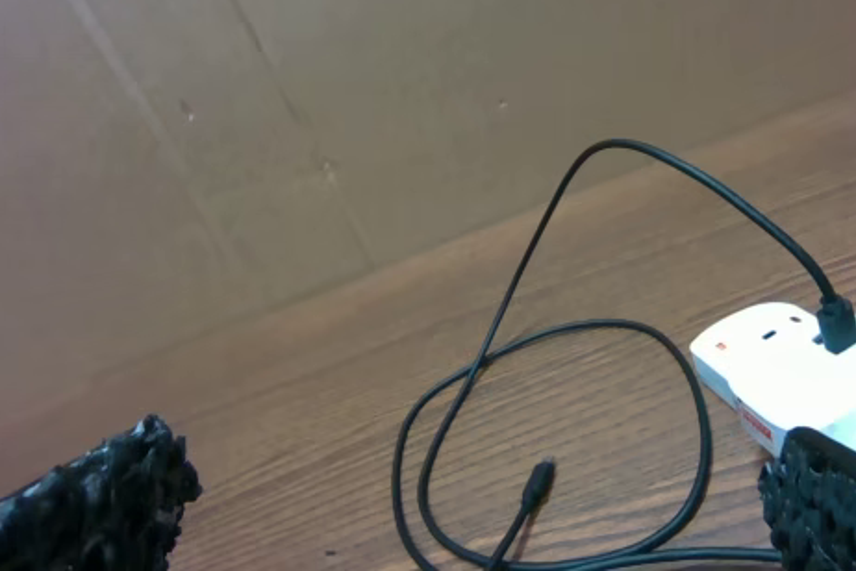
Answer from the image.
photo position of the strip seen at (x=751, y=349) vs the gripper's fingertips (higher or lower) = higher
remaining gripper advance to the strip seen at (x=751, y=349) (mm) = 184
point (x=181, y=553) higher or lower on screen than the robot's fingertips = lower
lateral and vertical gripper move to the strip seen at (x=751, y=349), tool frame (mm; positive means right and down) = 134, 110
